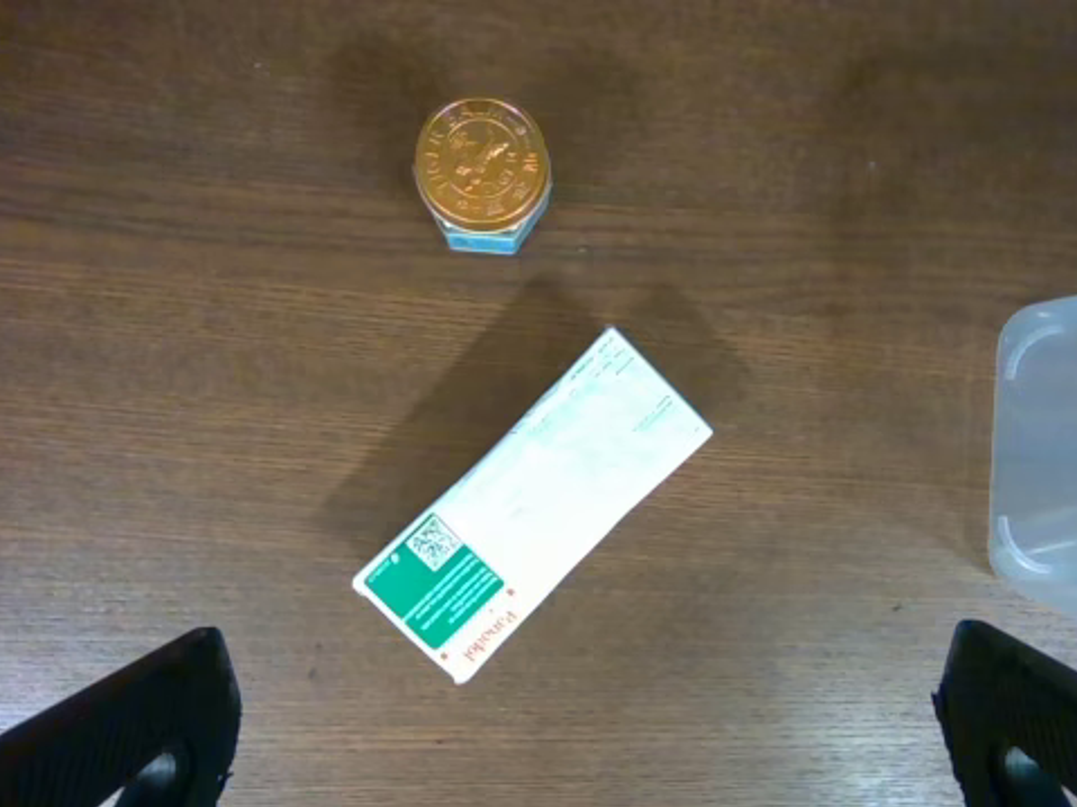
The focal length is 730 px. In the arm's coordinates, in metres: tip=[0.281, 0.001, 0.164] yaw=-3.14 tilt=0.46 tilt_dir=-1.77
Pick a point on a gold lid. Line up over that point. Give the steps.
Gold lid: at (482, 158)
Spot straight below the gripper: (549, 505)
Gap right in the image ≈ -0.022 m
Gap up in the image ≈ 0.106 m
Image right, in the arm's axes = (cos(yaw), sin(yaw)) = (cos(-3.14), sin(-3.14)) = (-1.000, -0.002)
Image up, in the arm's axes = (-sin(yaw), cos(yaw)) = (0.002, -1.000)
Move = gap right × image right + gap up × image up = -0.022 × (-1.000, -0.002) + 0.106 × (0.002, -1.000) = (0.022, -0.106) m
New position = tip + move = (0.281, 0.001) + (0.022, -0.106) = (0.303, -0.105) m
Distance to move = √(0.022² + (-0.106)²) = 0.108 m
Lined up to begin with (within 0.02 m)? 0.108 ≥ 0.02, so no
